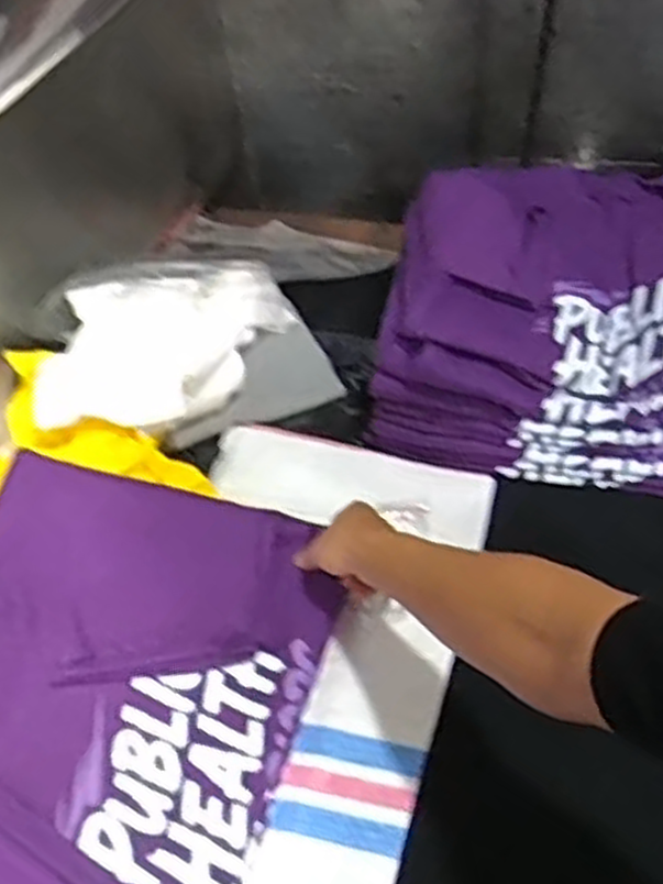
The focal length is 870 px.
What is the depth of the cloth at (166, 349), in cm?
95.6
